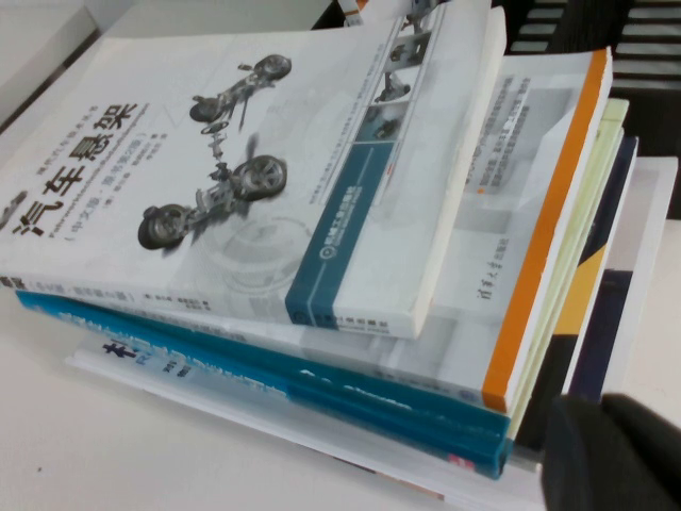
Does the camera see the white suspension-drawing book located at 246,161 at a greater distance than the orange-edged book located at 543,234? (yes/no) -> Yes
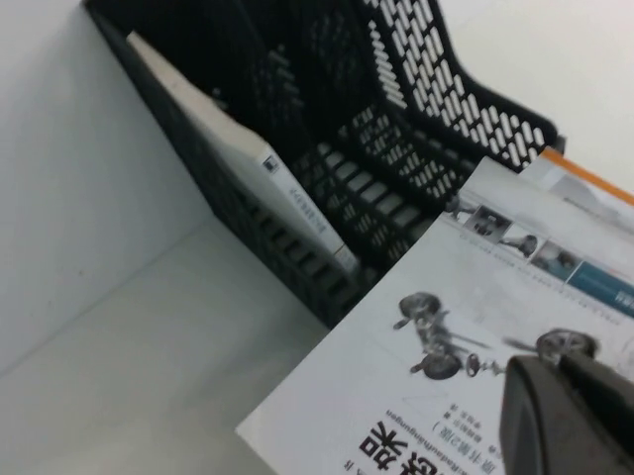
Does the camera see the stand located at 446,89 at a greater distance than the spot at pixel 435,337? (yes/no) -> Yes
